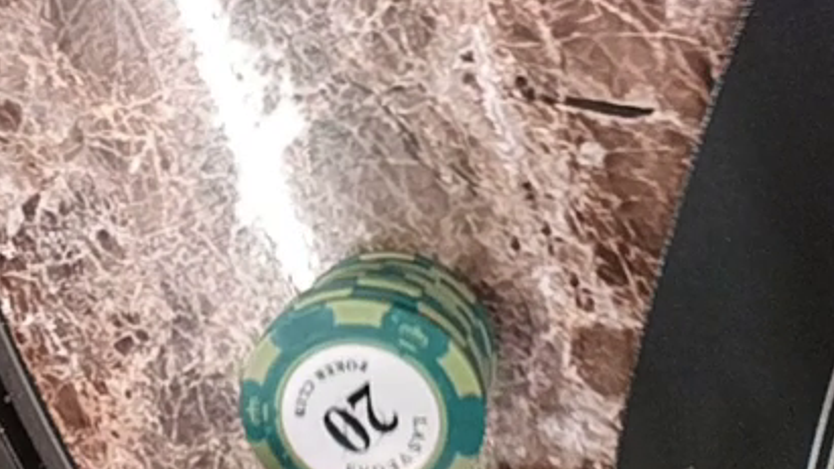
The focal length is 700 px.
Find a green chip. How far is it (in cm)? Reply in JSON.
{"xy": [362, 403], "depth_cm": 10.4}
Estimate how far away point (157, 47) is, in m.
0.133
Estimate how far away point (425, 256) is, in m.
0.132
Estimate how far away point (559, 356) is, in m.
0.131
